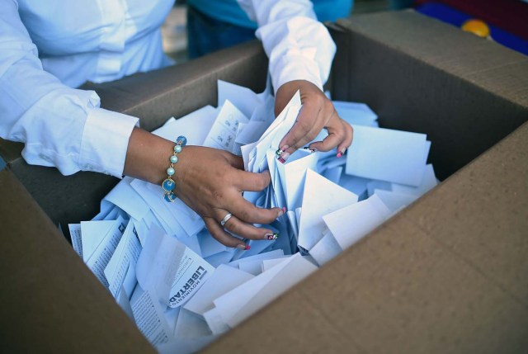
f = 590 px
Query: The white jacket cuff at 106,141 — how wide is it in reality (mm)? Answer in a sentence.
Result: The white jacket cuff at 106,141 is roughly 69 millimetres across.
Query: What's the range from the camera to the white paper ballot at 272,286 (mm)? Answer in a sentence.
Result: Seen from the camera, the white paper ballot at 272,286 lies at a depth of 572 millimetres.
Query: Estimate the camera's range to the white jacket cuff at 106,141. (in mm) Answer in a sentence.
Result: The range from the camera to the white jacket cuff at 106,141 is 649 millimetres.
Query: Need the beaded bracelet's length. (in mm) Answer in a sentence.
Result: Physically, the beaded bracelet is about 75 millimetres in length.
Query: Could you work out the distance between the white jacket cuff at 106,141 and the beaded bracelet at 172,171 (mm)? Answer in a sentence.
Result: The white jacket cuff at 106,141 and the beaded bracelet at 172,171 sit about 79 millimetres from each other.
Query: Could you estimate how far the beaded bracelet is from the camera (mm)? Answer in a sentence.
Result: From where the picture was taken, the beaded bracelet is about 655 millimetres away.
